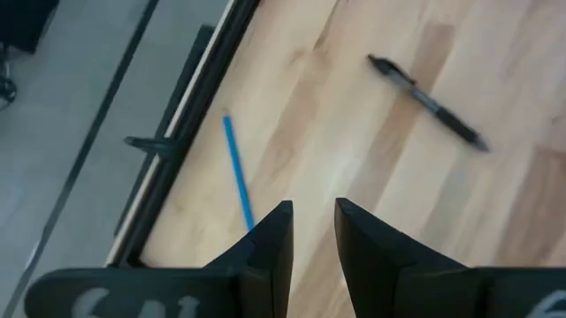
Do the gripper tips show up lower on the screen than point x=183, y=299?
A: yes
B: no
B
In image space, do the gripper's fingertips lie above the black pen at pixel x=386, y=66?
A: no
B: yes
A
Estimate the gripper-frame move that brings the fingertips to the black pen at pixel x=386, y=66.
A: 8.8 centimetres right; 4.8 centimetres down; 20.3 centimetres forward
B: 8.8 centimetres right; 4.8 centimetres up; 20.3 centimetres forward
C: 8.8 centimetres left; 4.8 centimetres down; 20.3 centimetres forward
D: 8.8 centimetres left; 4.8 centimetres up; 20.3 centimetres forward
B
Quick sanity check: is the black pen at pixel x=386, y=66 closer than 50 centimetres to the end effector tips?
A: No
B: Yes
B
